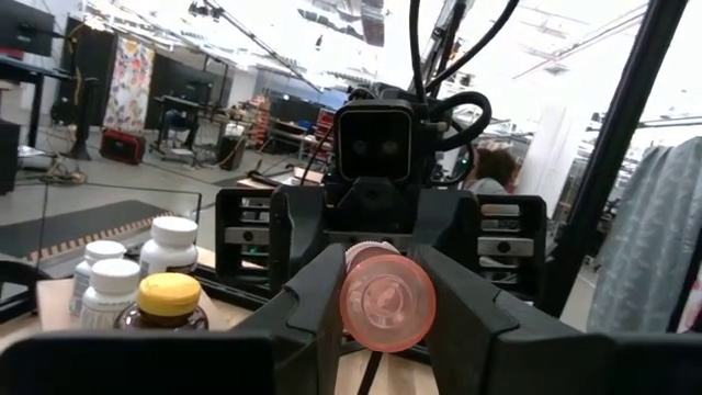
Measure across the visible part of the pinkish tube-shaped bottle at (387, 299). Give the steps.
Physical span ≈ 2.2 cm
Edges: (387, 254), (387, 352)
Apparent span = 352 − 254 = 98 px
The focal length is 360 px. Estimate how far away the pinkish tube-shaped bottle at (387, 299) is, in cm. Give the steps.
Depth = focal length × physical span / apparent span = 360 × 2.2 / 98 = 8.1 cm
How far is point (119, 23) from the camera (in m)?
4.771
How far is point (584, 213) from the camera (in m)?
0.527
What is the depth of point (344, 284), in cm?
8.3
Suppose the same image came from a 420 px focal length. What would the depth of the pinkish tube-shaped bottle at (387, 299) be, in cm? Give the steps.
Depth = focal length × physical span / apparent span = 420 × 2.2 / 98 = 9.4 cm
